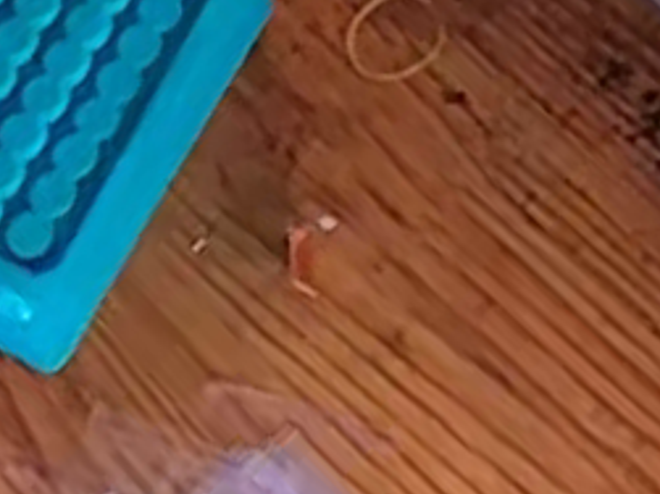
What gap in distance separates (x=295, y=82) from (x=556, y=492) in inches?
5.69

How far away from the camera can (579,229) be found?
1.529 ft

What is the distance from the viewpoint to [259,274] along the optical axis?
0.469 m

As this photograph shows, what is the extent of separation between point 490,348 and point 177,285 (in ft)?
0.300

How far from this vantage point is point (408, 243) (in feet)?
1.540

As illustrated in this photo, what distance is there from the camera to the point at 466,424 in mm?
449

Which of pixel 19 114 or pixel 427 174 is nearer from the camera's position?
pixel 19 114

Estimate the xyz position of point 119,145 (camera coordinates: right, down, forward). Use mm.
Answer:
(-53, -26, 411)

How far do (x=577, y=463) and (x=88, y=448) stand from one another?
0.440 ft

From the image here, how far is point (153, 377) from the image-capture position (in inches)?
17.99

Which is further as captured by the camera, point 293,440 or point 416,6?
point 416,6

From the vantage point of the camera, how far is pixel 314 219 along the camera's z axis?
47.1 cm

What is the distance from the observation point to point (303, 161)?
480mm

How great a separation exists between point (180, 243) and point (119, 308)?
26mm

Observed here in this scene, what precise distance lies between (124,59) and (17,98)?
0.029 meters

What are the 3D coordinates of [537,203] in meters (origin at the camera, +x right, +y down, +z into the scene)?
(0.061, -0.013, 0.471)

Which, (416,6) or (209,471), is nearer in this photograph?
(209,471)

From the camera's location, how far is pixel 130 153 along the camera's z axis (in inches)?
16.27

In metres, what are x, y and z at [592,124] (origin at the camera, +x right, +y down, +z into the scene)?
(0.078, -0.036, 0.477)

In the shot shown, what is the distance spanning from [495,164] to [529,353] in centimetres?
5.9

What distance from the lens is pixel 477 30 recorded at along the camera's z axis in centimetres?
49.0
